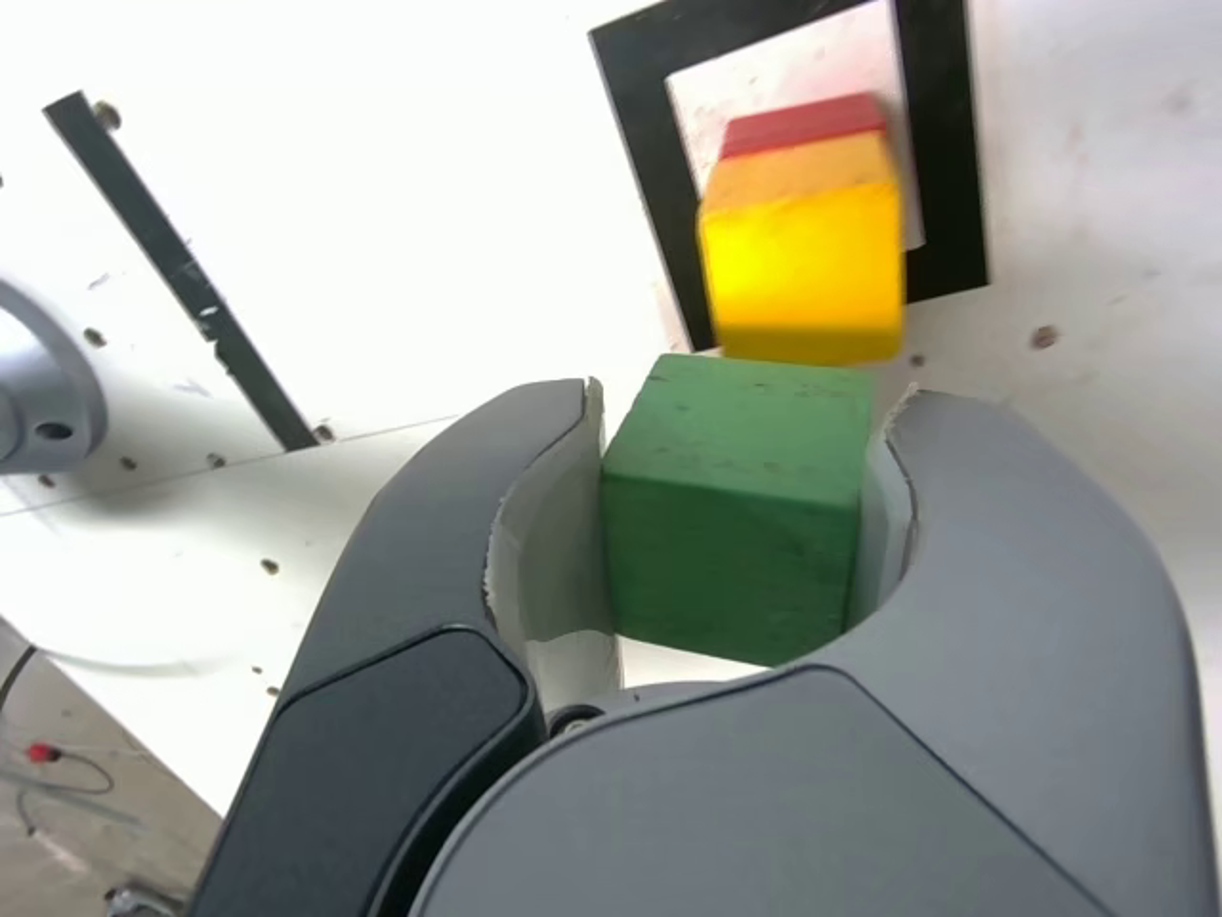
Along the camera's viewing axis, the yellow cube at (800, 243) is 0.154 m out.
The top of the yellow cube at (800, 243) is 0.083 m above the work surface.
